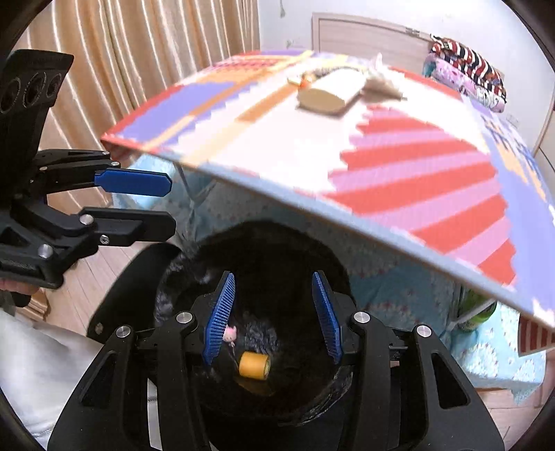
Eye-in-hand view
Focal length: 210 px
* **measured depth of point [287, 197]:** 13.8 centimeters
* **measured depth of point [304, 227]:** 43.2 centimeters
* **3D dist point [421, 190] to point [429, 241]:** 4.6 centimeters
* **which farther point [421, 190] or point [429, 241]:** point [421, 190]
